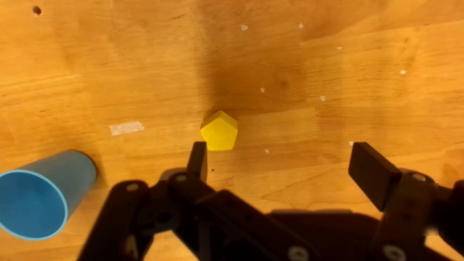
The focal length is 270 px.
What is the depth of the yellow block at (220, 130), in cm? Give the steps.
Physical span ≈ 4.1 cm
Edges: (200, 130), (237, 130)
Span in pixels = 237 − 200 = 37 px
Depth = focal length × physical span / span in pixels = 270 × 4.1 / 37 = 29.9 cm
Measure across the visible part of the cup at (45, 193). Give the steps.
Physical span ≈ 7.7 cm
Edges: (35, 161), (59, 231)
Span in pixels = √((59 − 35)² + (231 − 161)²) = 74 px
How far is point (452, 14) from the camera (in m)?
0.297
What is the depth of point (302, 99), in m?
0.323
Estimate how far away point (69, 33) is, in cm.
30.5
